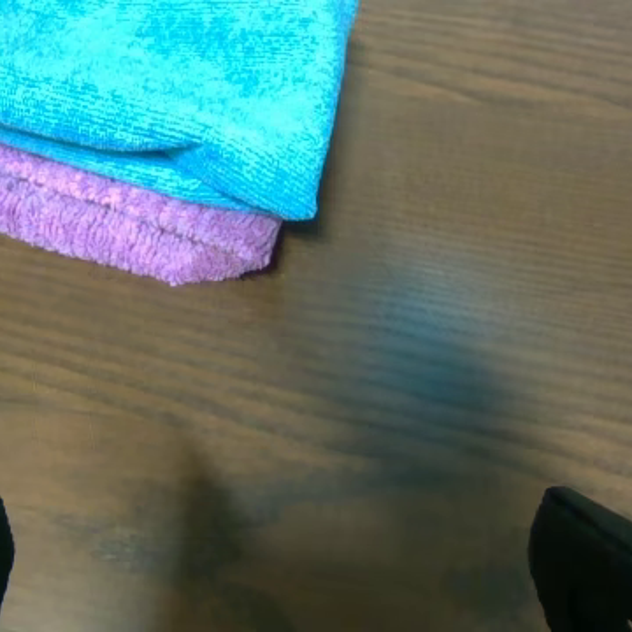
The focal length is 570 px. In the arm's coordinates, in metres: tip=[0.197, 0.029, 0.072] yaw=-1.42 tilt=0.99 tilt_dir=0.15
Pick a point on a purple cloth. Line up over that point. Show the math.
Purple cloth: pixel (78, 213)
Spot straight below the gripper: (254, 579)
Gap right in the picture ≈ -0.068 m
Gap up in the picture ≈ 0.124 m
Picture right, in the arm's axes = (cos(yaw), sin(yaw)) = (cos(-1.42), sin(-1.42)) = (0.150, -0.989)
Picture up, in the arm's axes = (-sin(yaw), cos(yaw)) = (0.989, 0.150)
Move = gap right × picture right + gap up × picture up = -0.068 × (0.150, -0.989) + 0.124 × (0.989, 0.150) = (0.112, 0.086) m
Goal = tip + move = (0.197, 0.029) + (0.112, 0.086) = (0.309, 0.115) m
Distance to move = √(0.112² + 0.086²) = 0.141 m
Lined up already (within 0.02 m)? 0.141 ≥ 0.02, so no
